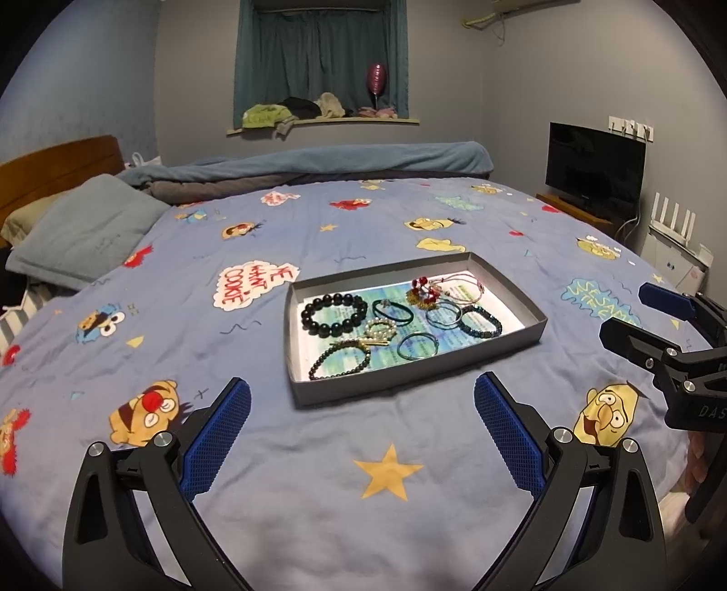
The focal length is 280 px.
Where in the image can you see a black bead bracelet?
(335,314)

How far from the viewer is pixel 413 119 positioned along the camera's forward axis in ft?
6.680

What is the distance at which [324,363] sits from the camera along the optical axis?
0.980 feet

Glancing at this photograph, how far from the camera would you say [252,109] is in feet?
5.745

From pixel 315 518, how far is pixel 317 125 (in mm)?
2407

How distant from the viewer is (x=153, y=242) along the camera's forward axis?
62.1 cm

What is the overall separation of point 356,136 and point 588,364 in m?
2.343

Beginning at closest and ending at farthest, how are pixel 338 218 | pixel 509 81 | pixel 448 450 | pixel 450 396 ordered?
pixel 448 450
pixel 450 396
pixel 338 218
pixel 509 81

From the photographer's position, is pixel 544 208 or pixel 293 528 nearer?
pixel 293 528

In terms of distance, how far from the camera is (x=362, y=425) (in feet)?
0.759

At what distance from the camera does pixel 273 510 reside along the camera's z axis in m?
0.160

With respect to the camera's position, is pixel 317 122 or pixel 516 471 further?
pixel 317 122

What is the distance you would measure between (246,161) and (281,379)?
1135 millimetres

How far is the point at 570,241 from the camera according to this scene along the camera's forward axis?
563mm

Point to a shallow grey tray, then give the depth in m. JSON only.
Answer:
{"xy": [314, 390], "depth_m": 0.244}

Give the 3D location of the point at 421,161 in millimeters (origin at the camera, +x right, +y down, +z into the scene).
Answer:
(269, -636, 1157)

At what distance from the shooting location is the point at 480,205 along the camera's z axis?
0.795 metres

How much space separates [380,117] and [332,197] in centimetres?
174.9

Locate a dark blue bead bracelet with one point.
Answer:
[480,320]

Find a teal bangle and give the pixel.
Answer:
[417,345]

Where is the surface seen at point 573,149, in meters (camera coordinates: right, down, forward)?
(1.242, -0.892, 1.124)
